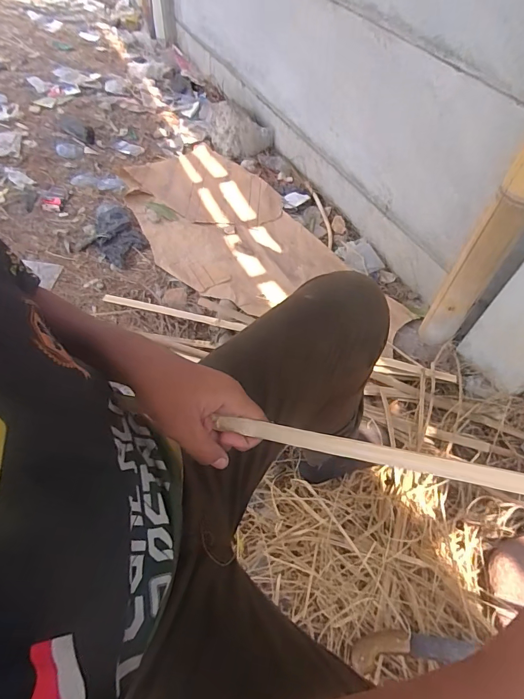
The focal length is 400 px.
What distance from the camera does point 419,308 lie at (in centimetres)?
120.7

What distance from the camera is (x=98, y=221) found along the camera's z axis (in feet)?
4.230

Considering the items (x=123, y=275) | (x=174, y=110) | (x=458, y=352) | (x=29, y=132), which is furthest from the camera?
(x=174, y=110)

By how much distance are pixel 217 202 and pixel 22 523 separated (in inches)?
54.37

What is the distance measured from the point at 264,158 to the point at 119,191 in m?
0.604

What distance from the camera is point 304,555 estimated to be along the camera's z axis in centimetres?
74.0

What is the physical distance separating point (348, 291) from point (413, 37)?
2.860ft

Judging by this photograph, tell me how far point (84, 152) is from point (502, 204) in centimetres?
143.6

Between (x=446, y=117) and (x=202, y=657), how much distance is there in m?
1.135

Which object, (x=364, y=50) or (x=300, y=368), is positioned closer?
(x=300, y=368)

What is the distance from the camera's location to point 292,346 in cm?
48.9

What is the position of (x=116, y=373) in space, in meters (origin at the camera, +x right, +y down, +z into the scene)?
(-0.124, 0.021, 0.340)

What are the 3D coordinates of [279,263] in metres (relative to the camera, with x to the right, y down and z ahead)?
(0.056, -0.277, 1.278)

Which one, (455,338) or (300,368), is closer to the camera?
(300,368)

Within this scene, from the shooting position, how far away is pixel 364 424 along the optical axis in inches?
35.77

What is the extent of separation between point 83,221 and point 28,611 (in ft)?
4.223

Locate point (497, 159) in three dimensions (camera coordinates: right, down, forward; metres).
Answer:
(0.522, -0.420, 0.883)

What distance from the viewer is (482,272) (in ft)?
2.841

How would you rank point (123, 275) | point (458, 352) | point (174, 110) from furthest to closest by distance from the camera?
point (174, 110) > point (123, 275) > point (458, 352)

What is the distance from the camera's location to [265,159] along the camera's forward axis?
1625 mm

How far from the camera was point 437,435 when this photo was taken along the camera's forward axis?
0.909m

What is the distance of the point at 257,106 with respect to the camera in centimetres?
170.6

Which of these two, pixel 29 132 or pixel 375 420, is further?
pixel 29 132
